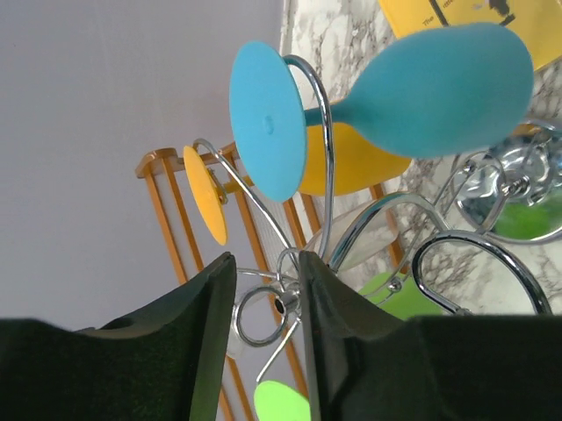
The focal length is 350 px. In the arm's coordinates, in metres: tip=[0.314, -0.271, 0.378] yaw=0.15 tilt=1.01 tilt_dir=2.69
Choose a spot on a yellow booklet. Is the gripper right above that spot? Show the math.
Yellow booklet: at (536, 19)
Going straight down, the gripper lands at: (545, 155)
Offset right in the image ≈ -0.037 m
Offset up in the image ≈ 0.125 m
Image right, in the arm's axes = (cos(yaw), sin(yaw)) = (cos(0.15), sin(0.15)) = (0.989, 0.149)
Image up, in the arm's axes = (-sin(yaw), cos(yaw)) = (-0.149, 0.989)
Move = offset right * image right + offset up * image up = -0.037 * (0.989, 0.149) + 0.125 * (-0.149, 0.989) = (-0.055, 0.118) m
New position = tip + move = (0.314, -0.271) + (-0.055, 0.118) = (0.259, -0.153) m
Distance to move = sqrt((-0.055)^2 + 0.118^2) = 0.130 m
Lined up (within 0.02 m)? 0.130 >= 0.02, so no
